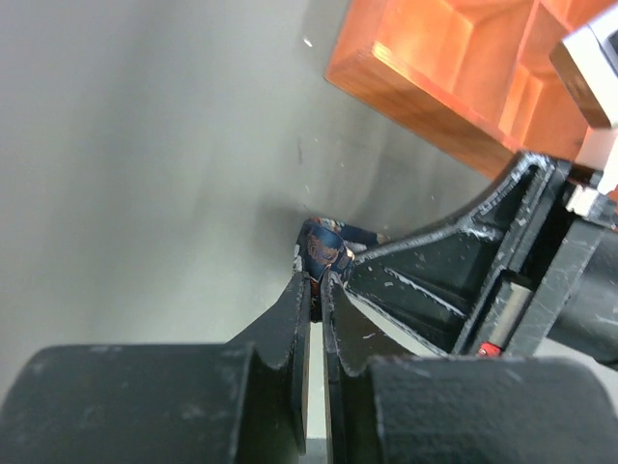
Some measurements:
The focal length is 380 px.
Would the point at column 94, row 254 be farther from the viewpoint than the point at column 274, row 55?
No.

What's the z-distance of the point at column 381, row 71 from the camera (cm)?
Approximately 18.4 cm.

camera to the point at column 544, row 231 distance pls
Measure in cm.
Its depth is about 15.1 cm.

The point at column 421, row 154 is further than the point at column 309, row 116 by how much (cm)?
That's about 3.8 cm.

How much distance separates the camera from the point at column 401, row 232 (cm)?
Looks like 25.2 cm.

